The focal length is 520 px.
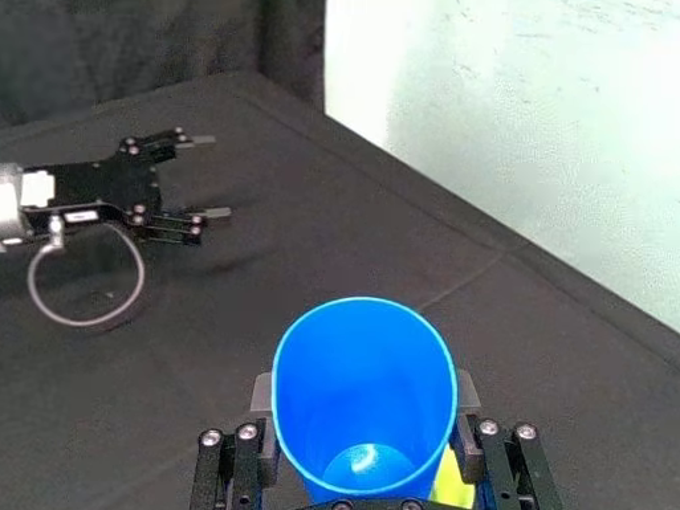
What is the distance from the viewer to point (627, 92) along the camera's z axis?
2.099ft

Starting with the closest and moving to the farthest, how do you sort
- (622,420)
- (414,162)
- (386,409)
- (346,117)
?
(386,409) < (622,420) < (414,162) < (346,117)

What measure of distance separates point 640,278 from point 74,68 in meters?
0.841

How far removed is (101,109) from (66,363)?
1.562ft

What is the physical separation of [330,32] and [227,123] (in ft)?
1.436

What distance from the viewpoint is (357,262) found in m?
0.492

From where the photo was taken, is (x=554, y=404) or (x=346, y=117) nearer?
(x=554, y=404)

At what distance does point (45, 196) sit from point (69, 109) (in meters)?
0.445

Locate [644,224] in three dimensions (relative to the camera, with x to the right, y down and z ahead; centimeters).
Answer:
(39.9, -4.0, 68.7)

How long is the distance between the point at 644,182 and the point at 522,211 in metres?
0.212

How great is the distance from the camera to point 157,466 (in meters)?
0.340

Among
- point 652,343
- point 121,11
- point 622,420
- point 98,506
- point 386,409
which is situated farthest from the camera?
point 121,11

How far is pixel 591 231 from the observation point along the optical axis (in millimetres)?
759

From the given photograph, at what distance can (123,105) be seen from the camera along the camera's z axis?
2.496 ft

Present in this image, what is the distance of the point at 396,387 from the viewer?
194 mm

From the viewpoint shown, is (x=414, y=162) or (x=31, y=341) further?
(x=414, y=162)

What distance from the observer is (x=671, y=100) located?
0.603 m

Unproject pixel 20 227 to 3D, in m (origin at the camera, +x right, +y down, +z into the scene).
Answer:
(-0.232, -0.020, 0.371)

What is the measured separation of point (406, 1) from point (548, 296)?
0.649m

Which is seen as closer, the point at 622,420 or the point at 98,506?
the point at 98,506

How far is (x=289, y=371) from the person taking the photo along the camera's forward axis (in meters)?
0.177

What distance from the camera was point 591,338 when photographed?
418mm

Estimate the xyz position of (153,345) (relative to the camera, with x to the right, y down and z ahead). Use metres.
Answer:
(-0.151, 0.073, 0.418)
